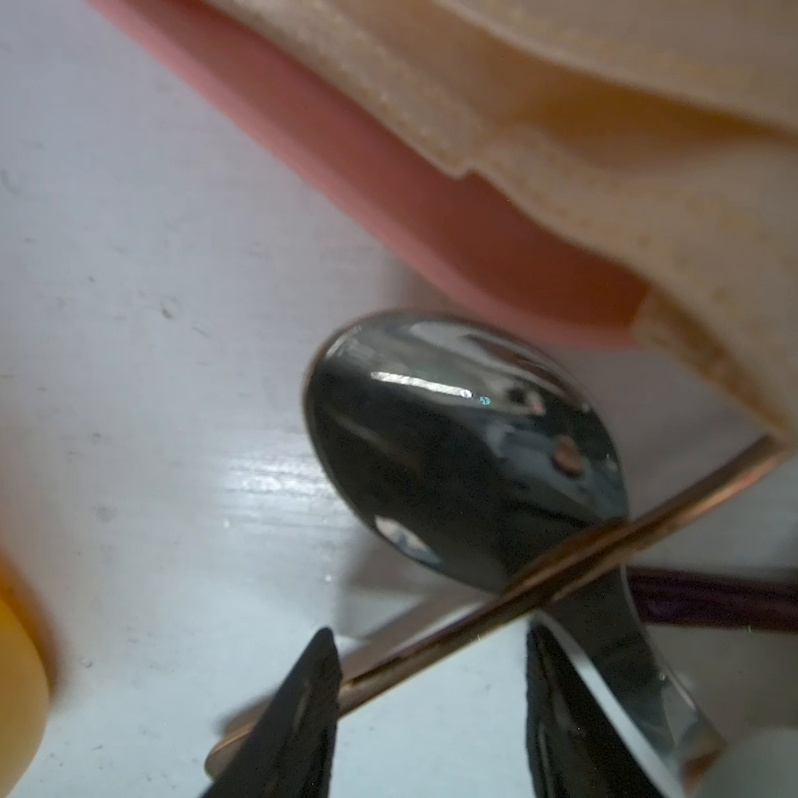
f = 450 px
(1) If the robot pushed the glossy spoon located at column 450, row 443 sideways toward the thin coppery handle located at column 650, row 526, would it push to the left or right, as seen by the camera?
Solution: Right.
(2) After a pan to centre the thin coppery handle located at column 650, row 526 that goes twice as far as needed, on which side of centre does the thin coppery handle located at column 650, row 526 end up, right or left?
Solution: Left.
